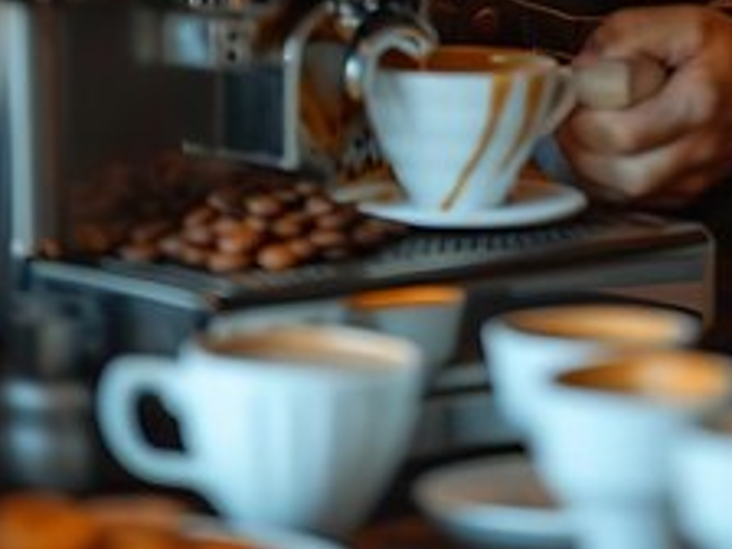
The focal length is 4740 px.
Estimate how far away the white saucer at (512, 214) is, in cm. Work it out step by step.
Endpoints: (364, 214), (580, 190)
True span ≈ 10.4 cm
Span in the image = √((580 − 364)² + (214 − 190)²) = 217 px
Distance from the camera = focal length × true span / span in the image = 4740 × 10.4 / 217 = 227.2 cm
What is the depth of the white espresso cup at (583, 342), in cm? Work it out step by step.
Endpoints: (502, 417), (688, 311)
True span ≈ 9.3 cm
Span in the image = √((688 − 502)² + (417 − 311)²) = 214 px
Distance from the camera = focal length × true span / span in the image = 4740 × 9.3 / 214 = 206.0 cm
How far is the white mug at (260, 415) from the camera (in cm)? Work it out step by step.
Endpoints: (95, 407), (414, 436)
True span ≈ 13.4 cm
Span in the image = √((414 − 95)² + (436 − 407)²) = 320 px
Distance from the camera = focal length × true span / span in the image = 4740 × 13.4 / 320 = 198.5 cm
